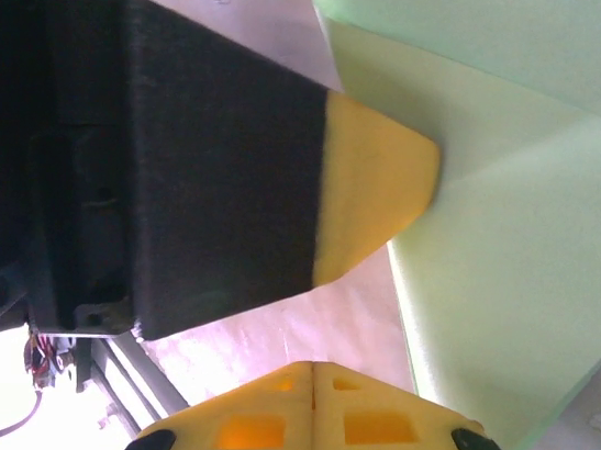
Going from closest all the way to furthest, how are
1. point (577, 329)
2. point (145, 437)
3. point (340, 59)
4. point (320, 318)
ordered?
point (145, 437), point (577, 329), point (340, 59), point (320, 318)

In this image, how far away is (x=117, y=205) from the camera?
0.255 ft

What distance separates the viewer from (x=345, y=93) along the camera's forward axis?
0.12 meters

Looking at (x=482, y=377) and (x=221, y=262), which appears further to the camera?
(x=482, y=377)

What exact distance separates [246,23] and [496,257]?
102 millimetres

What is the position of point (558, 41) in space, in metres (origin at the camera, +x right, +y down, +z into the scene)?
(0.049, -0.035, 0.079)

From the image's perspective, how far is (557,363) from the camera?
0.09 m

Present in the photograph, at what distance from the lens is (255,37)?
13.5 cm

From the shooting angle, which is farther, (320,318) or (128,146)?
(320,318)

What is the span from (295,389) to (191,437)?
21 millimetres

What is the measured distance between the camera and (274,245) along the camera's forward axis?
76 mm

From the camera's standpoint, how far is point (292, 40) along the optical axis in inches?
4.89

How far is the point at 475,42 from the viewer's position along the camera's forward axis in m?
0.09

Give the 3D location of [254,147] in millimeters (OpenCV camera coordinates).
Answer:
(-7, -12, 69)

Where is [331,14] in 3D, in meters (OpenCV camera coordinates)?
(0.008, -0.056, 0.114)

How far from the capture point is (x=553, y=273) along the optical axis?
0.09 meters

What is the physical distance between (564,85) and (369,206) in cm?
4.4

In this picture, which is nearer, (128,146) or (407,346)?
(128,146)

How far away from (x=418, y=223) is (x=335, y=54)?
0.164 ft

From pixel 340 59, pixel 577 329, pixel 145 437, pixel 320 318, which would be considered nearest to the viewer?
pixel 145 437

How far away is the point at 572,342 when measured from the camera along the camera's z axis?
0.285 ft

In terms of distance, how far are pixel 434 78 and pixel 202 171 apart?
5.9 centimetres
